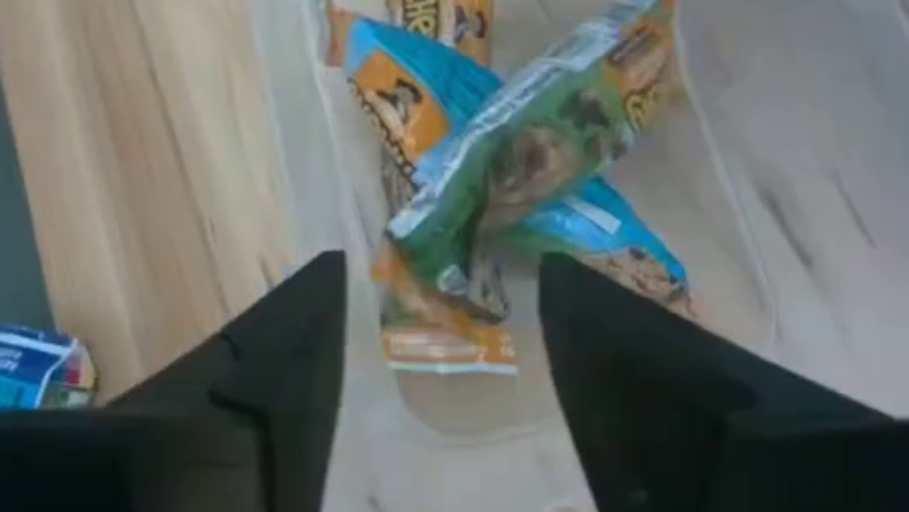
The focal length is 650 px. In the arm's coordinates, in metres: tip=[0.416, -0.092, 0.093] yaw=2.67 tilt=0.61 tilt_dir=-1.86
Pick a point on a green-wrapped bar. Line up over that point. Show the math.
Green-wrapped bar: pixel (540, 131)
Going straight down, the gripper lands at: (450, 291)
Offset right in the picture ≈ 0.024 m
Offset up in the picture ≈ 0.039 m
Picture right, in the arm's axes = (cos(yaw), sin(yaw)) = (cos(2.67), sin(2.67)) = (-0.891, 0.454)
Picture up, in the arm's axes = (-sin(yaw), cos(yaw)) = (-0.454, -0.891)
Move = offset right * picture right + offset up * picture up = 0.024 * (-0.891, 0.454) + 0.039 * (-0.454, -0.891) = (-0.039, -0.024) m
Goal = tip + move = (0.416, -0.092) + (-0.039, -0.024) = (0.377, -0.116) m
Length of the move = sqrt((-0.039)^2 + (-0.024)^2) = 0.046 m
Lined up already (within 0.02 m)? 0.046 >= 0.02, so no
